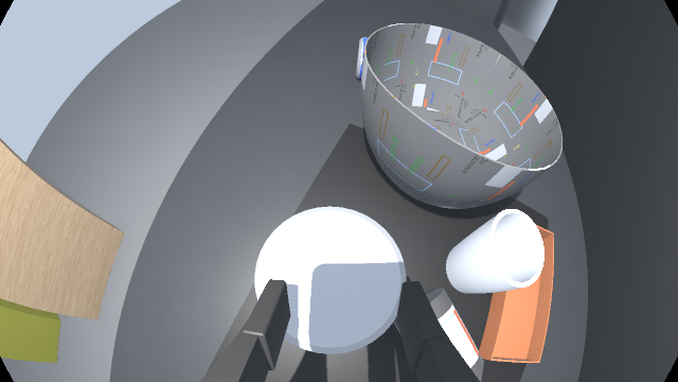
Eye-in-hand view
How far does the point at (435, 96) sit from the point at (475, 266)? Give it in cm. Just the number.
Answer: 24
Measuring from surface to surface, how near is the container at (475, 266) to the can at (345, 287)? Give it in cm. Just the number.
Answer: 8
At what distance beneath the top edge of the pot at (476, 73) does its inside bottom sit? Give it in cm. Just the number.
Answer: 12
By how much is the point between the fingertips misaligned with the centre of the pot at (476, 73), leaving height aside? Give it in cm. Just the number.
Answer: 21
